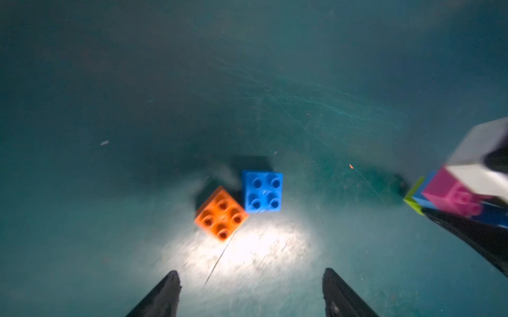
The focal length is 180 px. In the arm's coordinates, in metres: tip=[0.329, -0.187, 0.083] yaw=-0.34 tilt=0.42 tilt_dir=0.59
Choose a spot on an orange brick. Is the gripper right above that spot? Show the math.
Orange brick: at (221, 213)
Spot straight below the gripper: (234, 224)
Offset right in the picture: about -0.010 m
Offset up in the picture: about 0.009 m
Picture right, in the arm's axes = (cos(yaw), sin(yaw)) = (cos(-0.34), sin(-0.34)) = (0.943, -0.333)
Picture up, in the arm's axes = (-sin(yaw), cos(yaw)) = (0.333, 0.943)
Move = offset right * picture right + offset up * picture up = -0.010 * (0.943, -0.333) + 0.009 * (0.333, 0.943) = (-0.006, 0.012) m
Target = tip + move = (0.329, -0.187) + (-0.006, 0.012) = (0.323, -0.175) m
Distance to move = sqrt((-0.006)^2 + 0.012^2) = 0.013 m
Lined up (within 0.02 m)? 0.013 < 0.02, so yes
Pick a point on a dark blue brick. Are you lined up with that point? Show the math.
Dark blue brick: at (262, 191)
Spot straight below the gripper: (234, 224)
Offset right in the picture: about 0.023 m
Offset up in the picture: about 0.025 m
Picture right, in the arm's axes = (cos(yaw), sin(yaw)) = (cos(-0.34), sin(-0.34)) = (0.943, -0.333)
Picture up, in the arm's axes = (-sin(yaw), cos(yaw)) = (0.333, 0.943)
Move = offset right * picture right + offset up * picture up = 0.023 * (0.943, -0.333) + 0.025 * (0.333, 0.943) = (0.030, 0.016) m
Target = tip + move = (0.329, -0.187) + (0.030, 0.016) = (0.359, -0.171) m
Distance to move = sqrt(0.030^2 + 0.016^2) = 0.034 m
Lined up (within 0.02 m)? 0.034 >= 0.02, so no
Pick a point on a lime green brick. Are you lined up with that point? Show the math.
Lime green brick: at (412, 197)
Spot straight below the gripper: (234, 224)
Offset right in the picture: about 0.195 m
Offset up in the picture: about 0.005 m
Picture right, in the arm's axes = (cos(yaw), sin(yaw)) = (cos(-0.34), sin(-0.34)) = (0.943, -0.333)
Picture up, in the arm's axes = (-sin(yaw), cos(yaw)) = (0.333, 0.943)
Move = offset right * picture right + offset up * picture up = 0.195 * (0.943, -0.333) + 0.005 * (0.333, 0.943) = (0.186, -0.060) m
Target = tip + move = (0.329, -0.187) + (0.186, -0.060) = (0.515, -0.247) m
Distance to move = sqrt(0.186^2 + (-0.060)^2) = 0.195 m
Lined up (within 0.02 m)? 0.195 >= 0.02, so no
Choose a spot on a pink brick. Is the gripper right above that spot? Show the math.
Pink brick: at (450, 196)
Spot straight below the gripper: (234, 224)
Offset right in the picture: about 0.177 m
Offset up in the picture: about 0.019 m
Picture right, in the arm's axes = (cos(yaw), sin(yaw)) = (cos(-0.34), sin(-0.34)) = (0.943, -0.333)
Picture up, in the arm's axes = (-sin(yaw), cos(yaw)) = (0.333, 0.943)
Move = offset right * picture right + offset up * picture up = 0.177 * (0.943, -0.333) + 0.019 * (0.333, 0.943) = (0.173, -0.041) m
Target = tip + move = (0.329, -0.187) + (0.173, -0.041) = (0.502, -0.228) m
Distance to move = sqrt(0.173^2 + (-0.041)^2) = 0.178 m
Lined up (within 0.02 m)? 0.178 >= 0.02, so no
